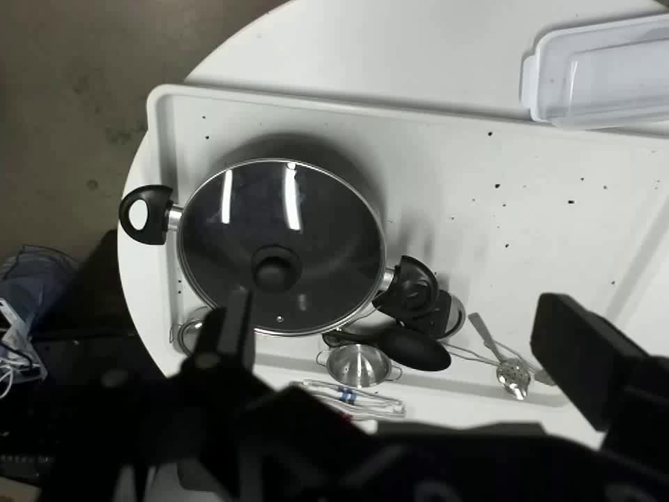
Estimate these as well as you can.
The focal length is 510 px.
Prompt: Estimate depth: the point at x=644, y=382. Roughly is fine.
Response: About 12 cm

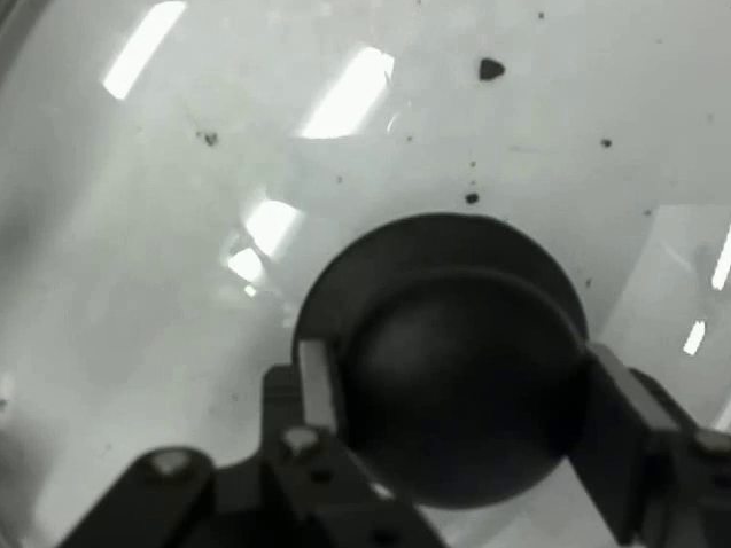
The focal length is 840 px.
Prompt: Estimate depth: the point at x=98, y=515. Roughly is fine.
Response: About 10 cm

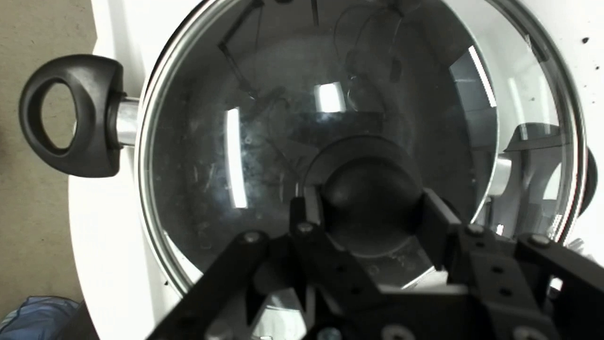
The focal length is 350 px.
Prompt: Estimate depth: the point at x=292, y=203. Roughly is fine.
Response: About 15 cm

